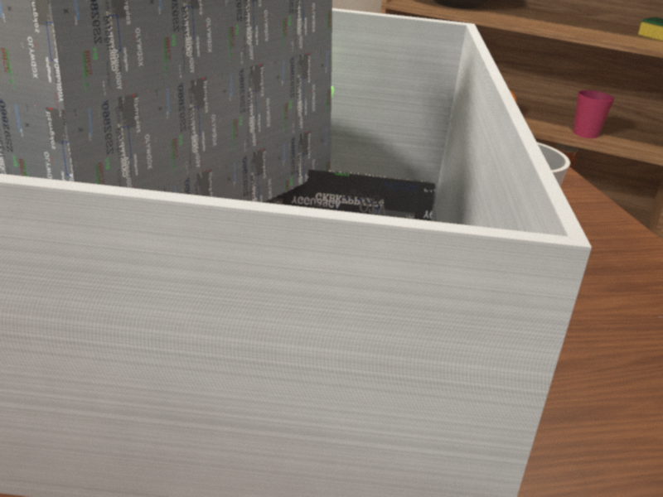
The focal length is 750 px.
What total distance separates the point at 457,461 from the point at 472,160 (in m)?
0.249

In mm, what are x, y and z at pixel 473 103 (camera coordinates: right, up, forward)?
(105, 106, 555)

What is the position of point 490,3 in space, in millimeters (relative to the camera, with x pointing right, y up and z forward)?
(355, 548, 1687)

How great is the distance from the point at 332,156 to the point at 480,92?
0.646 feet

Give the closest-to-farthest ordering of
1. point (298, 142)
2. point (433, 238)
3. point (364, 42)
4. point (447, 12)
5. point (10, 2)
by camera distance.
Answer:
point (433, 238) → point (10, 2) → point (298, 142) → point (364, 42) → point (447, 12)

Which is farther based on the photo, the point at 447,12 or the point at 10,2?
the point at 447,12

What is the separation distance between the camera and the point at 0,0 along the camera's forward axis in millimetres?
329

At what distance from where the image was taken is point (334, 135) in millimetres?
687

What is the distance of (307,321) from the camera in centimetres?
31.3

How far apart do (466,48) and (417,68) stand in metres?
0.049

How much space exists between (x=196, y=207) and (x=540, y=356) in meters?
0.154

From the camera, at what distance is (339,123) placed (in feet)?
2.237

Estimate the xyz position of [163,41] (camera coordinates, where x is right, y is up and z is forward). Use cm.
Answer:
(-8.3, 10.3, 37.4)

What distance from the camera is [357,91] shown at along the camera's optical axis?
0.667 metres

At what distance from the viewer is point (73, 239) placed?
11.83 inches

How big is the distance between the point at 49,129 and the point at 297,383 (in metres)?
0.160

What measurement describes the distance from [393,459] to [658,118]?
156.0 cm

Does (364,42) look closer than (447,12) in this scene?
Yes

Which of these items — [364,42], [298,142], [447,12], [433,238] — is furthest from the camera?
[447,12]

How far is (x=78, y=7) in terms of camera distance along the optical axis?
1.069ft

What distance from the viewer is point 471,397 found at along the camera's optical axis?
12.89 inches

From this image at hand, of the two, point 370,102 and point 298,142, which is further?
point 370,102

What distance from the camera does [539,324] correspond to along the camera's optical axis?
0.308m
